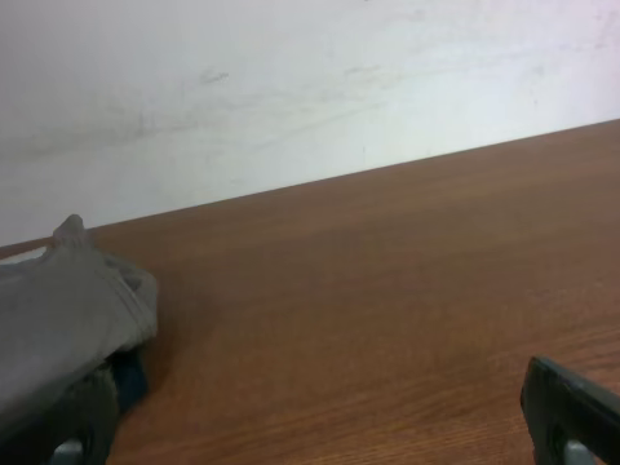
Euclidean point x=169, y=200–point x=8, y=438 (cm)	59
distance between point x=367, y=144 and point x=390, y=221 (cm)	17
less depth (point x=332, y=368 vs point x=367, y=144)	point x=332, y=368
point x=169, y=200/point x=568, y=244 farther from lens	point x=169, y=200
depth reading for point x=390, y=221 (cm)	49
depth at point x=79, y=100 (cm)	55
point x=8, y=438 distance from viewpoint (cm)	6
